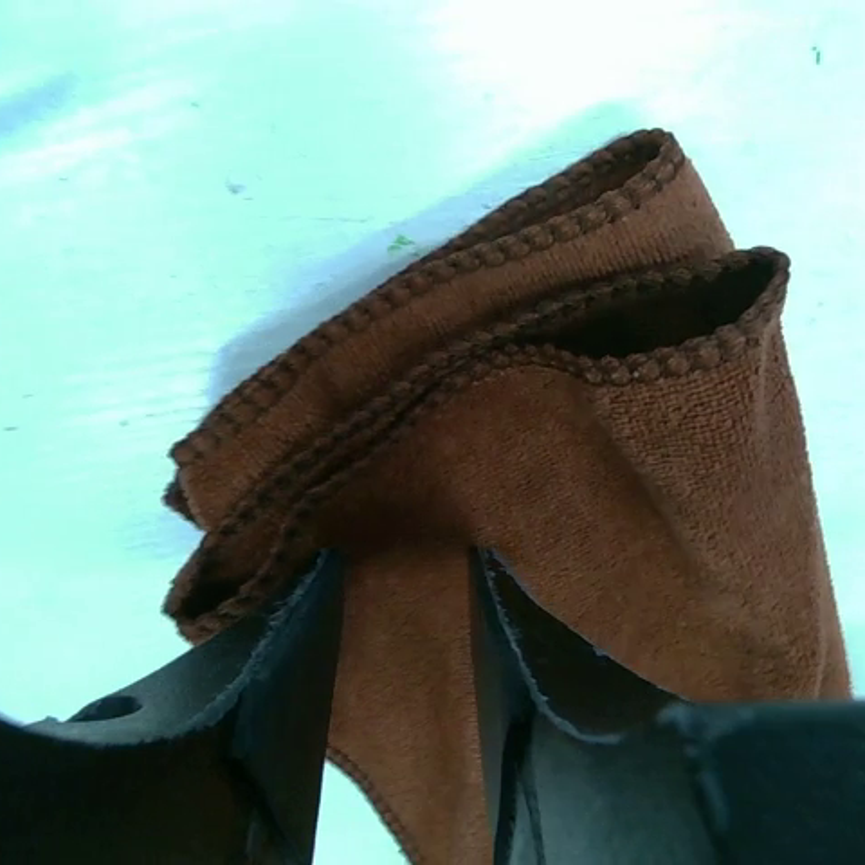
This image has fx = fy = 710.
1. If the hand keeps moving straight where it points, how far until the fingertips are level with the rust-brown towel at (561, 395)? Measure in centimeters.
Approximately 0.9 cm.
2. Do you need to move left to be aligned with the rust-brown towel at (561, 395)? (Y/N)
N.
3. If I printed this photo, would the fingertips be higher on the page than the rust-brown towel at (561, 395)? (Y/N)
N.
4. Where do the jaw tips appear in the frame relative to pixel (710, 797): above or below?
Above.
